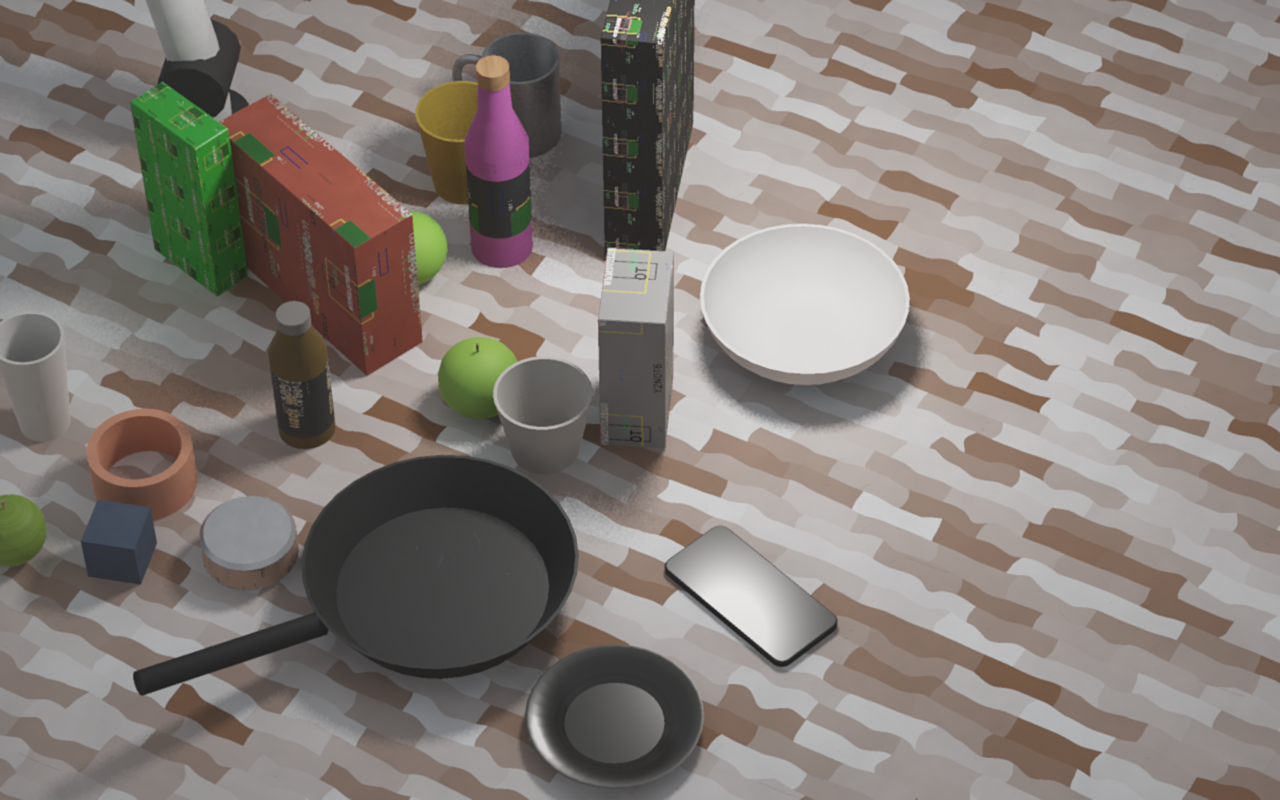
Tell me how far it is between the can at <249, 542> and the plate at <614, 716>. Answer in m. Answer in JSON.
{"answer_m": 0.36}
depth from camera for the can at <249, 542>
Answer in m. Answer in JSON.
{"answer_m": 2.76}
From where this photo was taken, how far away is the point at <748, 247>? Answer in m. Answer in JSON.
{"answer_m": 2.99}
